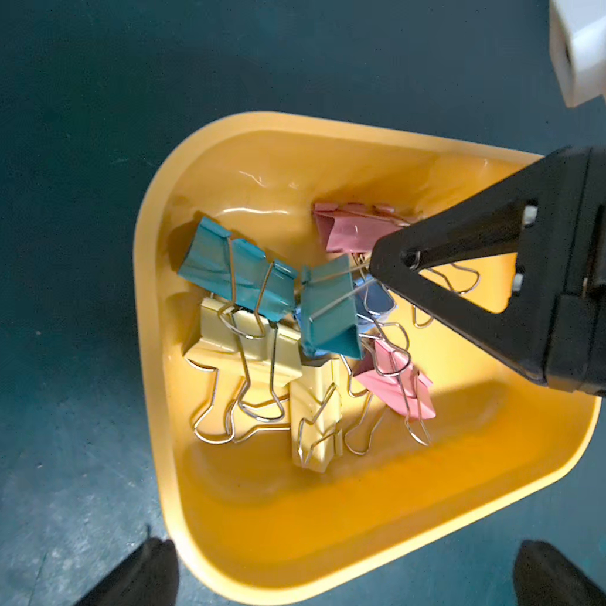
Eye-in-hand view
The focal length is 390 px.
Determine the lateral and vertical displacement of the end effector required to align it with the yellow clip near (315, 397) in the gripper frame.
Shift 1.6 cm left and 2.2 cm down.

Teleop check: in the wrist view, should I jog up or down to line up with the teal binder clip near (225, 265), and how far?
Target offset 3.8 cm up.

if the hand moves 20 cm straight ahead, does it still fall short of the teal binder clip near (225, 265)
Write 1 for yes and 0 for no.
0

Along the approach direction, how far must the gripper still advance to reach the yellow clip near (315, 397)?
That'd be 9.9 cm.

